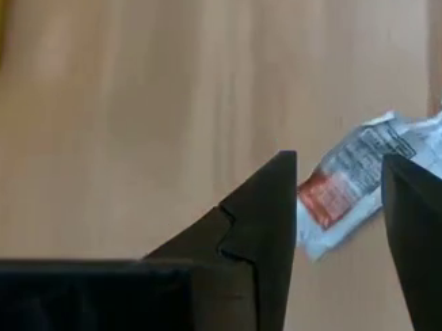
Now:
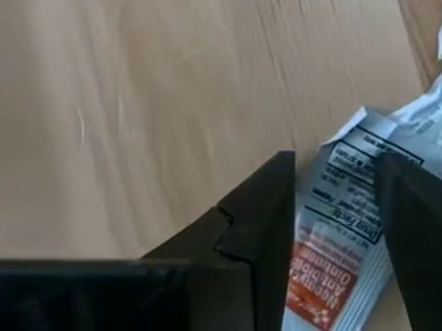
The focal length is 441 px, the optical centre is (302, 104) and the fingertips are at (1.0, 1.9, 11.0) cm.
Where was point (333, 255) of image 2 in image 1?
[344, 190]
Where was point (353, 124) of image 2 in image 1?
[383, 119]
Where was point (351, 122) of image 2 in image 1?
[382, 118]
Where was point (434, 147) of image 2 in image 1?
[427, 149]
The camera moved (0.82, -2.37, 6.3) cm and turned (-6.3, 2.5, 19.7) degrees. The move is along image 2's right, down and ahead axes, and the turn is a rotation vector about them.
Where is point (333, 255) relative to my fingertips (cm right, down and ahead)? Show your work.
Match in image 1: (344, 190)
Lens distortion: small
With the camera's turn undone = (344, 190) rotated by (6.3, -2.5, -19.7) degrees = (342, 126)
Parallax in y = 126 - 255 = -129 px
Pixels from centre = 126 - 104 = 22 px
Depth = (focal length · move down - pixels from centre · move ahead) / parallax = (441 · (-2.37) - 22 · 6.3) / (-129) = (-1045.17 - 138.6) / (-129) = -1183.77 / (-129) = 9.2 cm
Right of the camera = (x - centre x) · depth / focal length = (333 - 302) · 9.2 / 441 = 0.6 cm
Down from the camera = (y - centre y) · depth / focal length = (255 - 104) · 9.2 / 441 = 3.2 cm
From the fingertips = (right, down, depth) - fingertips = (0.6, 3.2, 9.2) - (1.0, 1.9, 11.0) = (-0.4, 1.3, -1.8) cm
Between the fingers? yes
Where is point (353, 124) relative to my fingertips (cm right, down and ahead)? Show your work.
Match in image 1: (383, 119)
Lens distortion: small
With the camera's turn undone = (383, 119) rotated by (6.3, -2.5, -19.7) degrees = (356, 47)
Parallax in y = 47 - 124 = -77 px
Pixels from centre = 47 - 104 = -57 px
Depth = (focal length · move down - pixels from centre · move ahead) / parallax = (441 · (-2.37) - (-57) · 6.3) / (-77) = (-1045.17 - (-359.1)) / (-77) = -686.07 / (-77) = 8.9 cm
Right of the camera = (x - centre x) · depth / focal length = (353 - 302) · 8.9 / 441 = 1.0 cm
Down from the camera = (y - centre y) · depth / focal length = (124 - 104) · 8.9 / 441 = 0.4 cm
From the fingertips = (right, down, depth) - fingertips = (1.0, 0.4, 8.9) - (1.0, 1.9, 11.0) = (0.0, -1.5, -2.1) cm
Between the fingers? no
